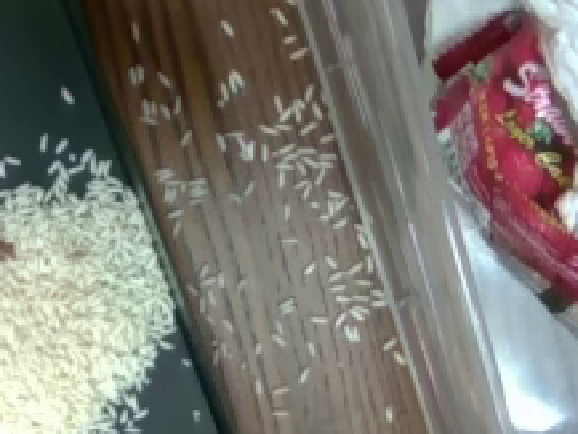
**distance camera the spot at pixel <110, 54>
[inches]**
About 11.5 in.

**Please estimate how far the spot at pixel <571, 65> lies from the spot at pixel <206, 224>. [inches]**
About 4.9 in.

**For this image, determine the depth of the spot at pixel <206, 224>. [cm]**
About 30.8 cm.

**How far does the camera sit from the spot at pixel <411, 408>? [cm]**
About 32.9 cm.

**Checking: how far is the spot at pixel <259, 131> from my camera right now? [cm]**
About 30.4 cm.

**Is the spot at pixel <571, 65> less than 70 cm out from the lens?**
Yes.

